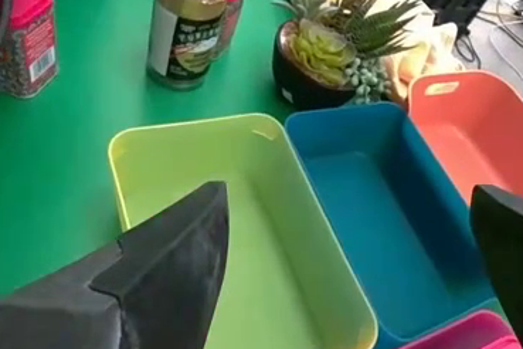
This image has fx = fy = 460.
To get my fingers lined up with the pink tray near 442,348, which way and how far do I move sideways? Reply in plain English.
Centering the tool tip on the pink tray near 442,348 calls for a sideways translation of 7.4cm to the right.
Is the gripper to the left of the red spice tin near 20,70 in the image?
No.
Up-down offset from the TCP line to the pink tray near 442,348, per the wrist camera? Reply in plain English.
In the tool frame, the up-or-down offset from the tool line to the pink tray near 442,348 is 19.3cm down.
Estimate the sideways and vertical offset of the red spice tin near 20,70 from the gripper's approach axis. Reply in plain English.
The sideways and vertical offset from the gripper's axis to the red spice tin near 20,70 is 23.7cm to the left and 2.8cm down.
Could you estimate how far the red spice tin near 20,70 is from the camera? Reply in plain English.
The scene depth at the red spice tin near 20,70 is 34.8cm.
